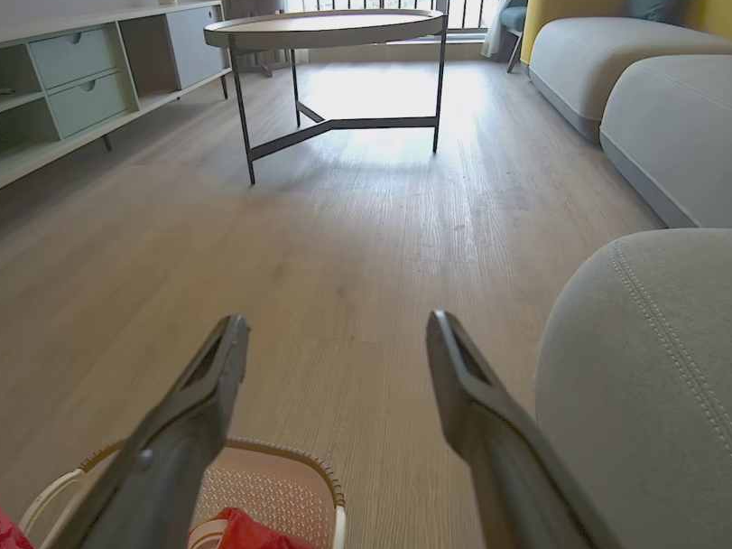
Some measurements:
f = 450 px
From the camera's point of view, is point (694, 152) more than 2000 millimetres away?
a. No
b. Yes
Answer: a. No
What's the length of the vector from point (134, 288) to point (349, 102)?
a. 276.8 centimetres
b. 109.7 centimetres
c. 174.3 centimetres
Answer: c. 174.3 centimetres
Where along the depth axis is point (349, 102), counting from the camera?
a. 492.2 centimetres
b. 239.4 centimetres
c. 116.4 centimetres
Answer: b. 239.4 centimetres
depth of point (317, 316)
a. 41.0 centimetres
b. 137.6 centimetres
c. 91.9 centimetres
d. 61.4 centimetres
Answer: c. 91.9 centimetres
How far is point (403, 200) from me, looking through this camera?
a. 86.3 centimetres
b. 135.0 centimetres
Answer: b. 135.0 centimetres
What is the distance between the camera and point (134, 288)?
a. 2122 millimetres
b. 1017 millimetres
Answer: b. 1017 millimetres
